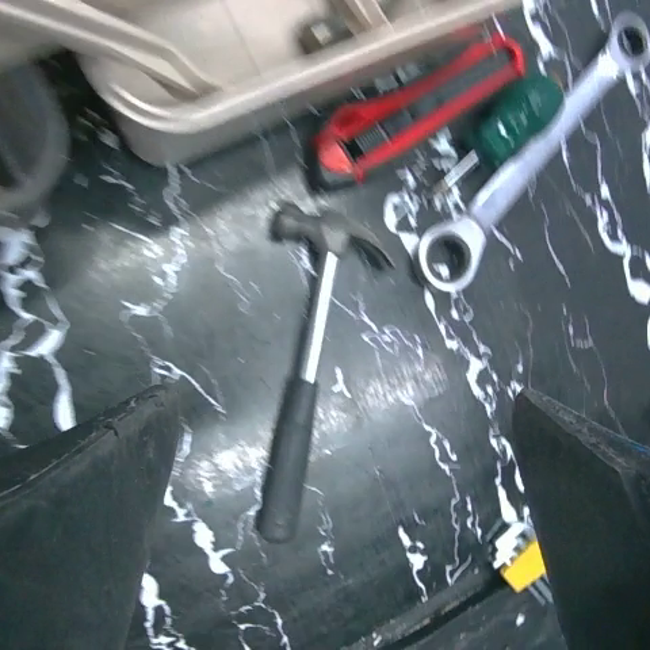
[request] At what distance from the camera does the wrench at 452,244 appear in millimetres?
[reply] 335mm.
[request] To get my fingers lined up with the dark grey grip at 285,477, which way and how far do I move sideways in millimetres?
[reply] Left: 31mm.
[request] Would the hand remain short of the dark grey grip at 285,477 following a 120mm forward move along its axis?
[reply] No.
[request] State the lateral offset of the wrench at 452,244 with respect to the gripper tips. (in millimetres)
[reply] Right: 60mm.
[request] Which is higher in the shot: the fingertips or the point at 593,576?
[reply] The fingertips.
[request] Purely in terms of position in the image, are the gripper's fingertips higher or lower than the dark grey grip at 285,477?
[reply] Higher.
